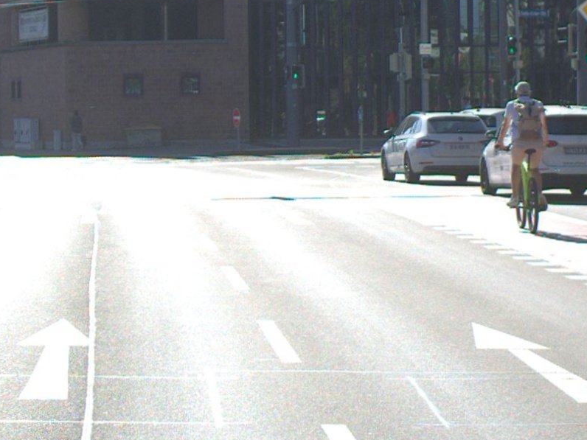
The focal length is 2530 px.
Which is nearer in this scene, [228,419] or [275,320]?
[228,419]

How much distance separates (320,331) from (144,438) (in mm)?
5638

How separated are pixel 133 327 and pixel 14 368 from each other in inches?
114

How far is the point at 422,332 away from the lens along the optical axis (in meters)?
17.4

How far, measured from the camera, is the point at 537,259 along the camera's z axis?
85.6 feet

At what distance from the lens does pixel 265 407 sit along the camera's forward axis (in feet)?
43.0

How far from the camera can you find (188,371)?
14799mm

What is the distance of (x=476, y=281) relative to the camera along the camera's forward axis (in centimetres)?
2237

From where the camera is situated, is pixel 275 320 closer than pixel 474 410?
No

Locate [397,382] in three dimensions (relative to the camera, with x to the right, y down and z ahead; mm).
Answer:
(581, 906, 14200)

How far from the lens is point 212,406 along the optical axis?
516 inches

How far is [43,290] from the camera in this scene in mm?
20541

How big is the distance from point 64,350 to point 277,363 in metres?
1.38

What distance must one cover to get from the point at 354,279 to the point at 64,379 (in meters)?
8.64

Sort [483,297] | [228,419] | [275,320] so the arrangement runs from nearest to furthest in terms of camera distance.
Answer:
[228,419], [275,320], [483,297]

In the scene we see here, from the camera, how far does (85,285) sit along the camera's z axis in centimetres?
2147

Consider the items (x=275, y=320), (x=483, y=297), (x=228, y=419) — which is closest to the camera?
(x=228, y=419)

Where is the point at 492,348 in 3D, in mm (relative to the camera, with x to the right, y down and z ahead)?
(1288, 831, 16483)

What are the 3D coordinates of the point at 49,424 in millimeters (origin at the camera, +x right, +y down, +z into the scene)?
(-1183, 982, 12265)

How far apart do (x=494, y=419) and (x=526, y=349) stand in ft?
11.9

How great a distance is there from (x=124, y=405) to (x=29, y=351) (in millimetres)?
2860

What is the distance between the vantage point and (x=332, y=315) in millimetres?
18703
